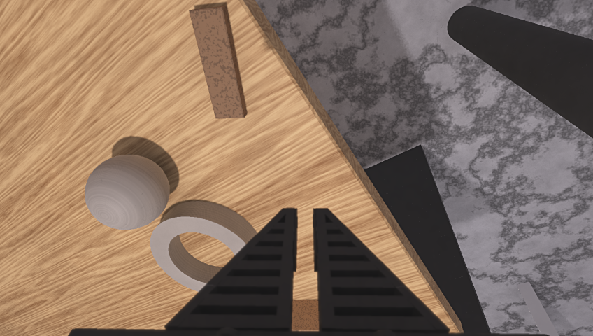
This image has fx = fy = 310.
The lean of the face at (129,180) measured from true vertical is 26 deg.
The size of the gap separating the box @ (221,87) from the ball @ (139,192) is 73 mm.
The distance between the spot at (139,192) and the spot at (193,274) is 138 mm.
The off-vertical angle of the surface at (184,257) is 0 deg.
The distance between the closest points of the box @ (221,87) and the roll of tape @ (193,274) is 98 mm.
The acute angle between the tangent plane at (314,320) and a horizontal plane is 90 deg.
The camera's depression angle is 57 deg.
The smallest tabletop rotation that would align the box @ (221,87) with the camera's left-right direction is 84 deg.
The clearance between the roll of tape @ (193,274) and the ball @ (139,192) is 11 mm.
